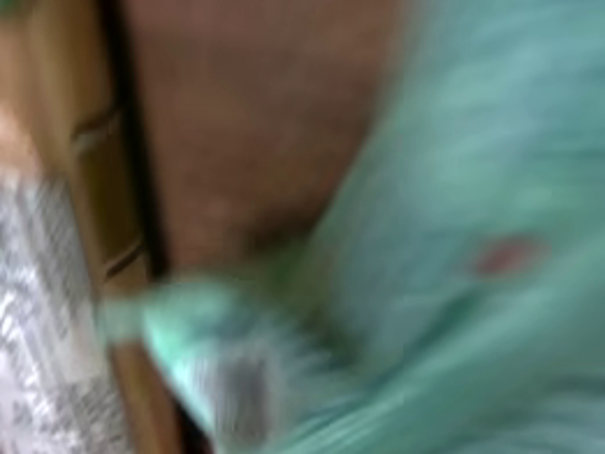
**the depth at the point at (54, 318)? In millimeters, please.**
Roughly 148 mm.

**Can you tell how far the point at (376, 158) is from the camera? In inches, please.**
Roughly 4.2 in.

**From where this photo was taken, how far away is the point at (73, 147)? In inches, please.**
Roughly 5.1 in.

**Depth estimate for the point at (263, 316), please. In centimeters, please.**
Roughly 11.0 cm.

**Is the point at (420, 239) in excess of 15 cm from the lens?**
No.

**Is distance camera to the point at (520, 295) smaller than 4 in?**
Yes.

